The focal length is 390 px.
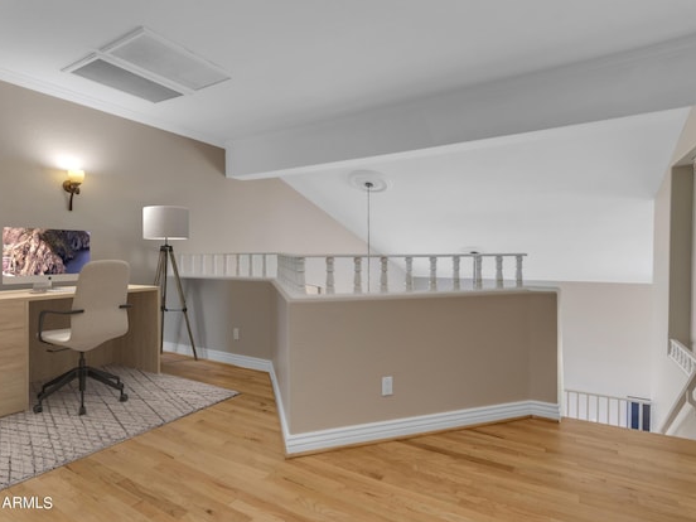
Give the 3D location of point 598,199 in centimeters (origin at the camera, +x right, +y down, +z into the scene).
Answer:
(272, -66, 415)

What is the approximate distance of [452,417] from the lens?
8.27 feet

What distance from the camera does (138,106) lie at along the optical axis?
3.74 m

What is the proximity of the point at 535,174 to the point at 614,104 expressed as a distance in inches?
53.7

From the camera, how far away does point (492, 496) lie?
179cm

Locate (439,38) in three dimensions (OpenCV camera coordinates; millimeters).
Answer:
(588, -1424, 2488)

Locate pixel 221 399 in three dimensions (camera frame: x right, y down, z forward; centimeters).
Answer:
(-95, 104, 303)

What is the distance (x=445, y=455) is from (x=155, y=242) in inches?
139

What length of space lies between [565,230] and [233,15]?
4.38 m

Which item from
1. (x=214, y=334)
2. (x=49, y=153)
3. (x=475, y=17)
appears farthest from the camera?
(x=214, y=334)

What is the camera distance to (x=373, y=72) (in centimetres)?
297

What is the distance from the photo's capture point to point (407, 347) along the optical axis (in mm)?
2476

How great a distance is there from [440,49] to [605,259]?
4079 mm

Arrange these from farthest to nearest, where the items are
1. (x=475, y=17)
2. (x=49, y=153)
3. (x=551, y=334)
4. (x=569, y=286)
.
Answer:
(x=569, y=286), (x=49, y=153), (x=551, y=334), (x=475, y=17)

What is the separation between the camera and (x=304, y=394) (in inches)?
90.1

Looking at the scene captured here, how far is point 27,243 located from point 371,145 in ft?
9.81

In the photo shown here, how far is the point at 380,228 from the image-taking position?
244 inches

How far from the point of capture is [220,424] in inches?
102

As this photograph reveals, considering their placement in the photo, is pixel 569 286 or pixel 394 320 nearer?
pixel 394 320

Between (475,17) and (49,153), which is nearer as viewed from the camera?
(475,17)

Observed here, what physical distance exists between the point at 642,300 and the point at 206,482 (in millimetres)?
6158

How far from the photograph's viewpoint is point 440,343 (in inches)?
99.8

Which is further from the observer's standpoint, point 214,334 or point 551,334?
point 214,334
